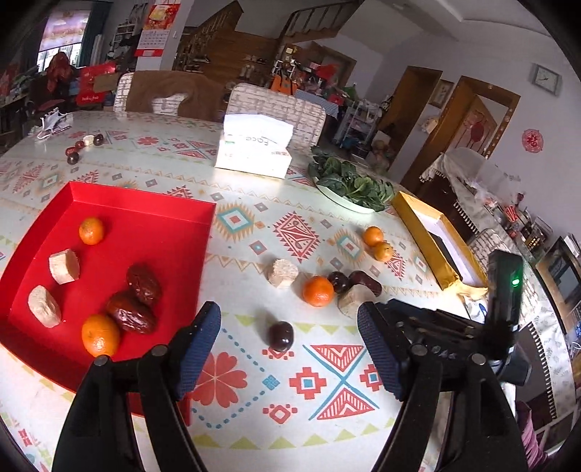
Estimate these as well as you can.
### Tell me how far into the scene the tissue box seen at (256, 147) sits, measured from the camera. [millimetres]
372 millimetres

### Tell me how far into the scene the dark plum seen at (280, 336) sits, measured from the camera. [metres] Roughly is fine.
0.18 metres

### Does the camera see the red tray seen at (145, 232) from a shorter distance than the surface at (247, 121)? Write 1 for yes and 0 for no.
1

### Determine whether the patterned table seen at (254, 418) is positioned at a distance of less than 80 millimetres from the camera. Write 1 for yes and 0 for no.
0

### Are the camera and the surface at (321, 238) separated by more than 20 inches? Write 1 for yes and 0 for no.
0

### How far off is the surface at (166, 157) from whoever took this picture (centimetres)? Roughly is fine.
36 centimetres

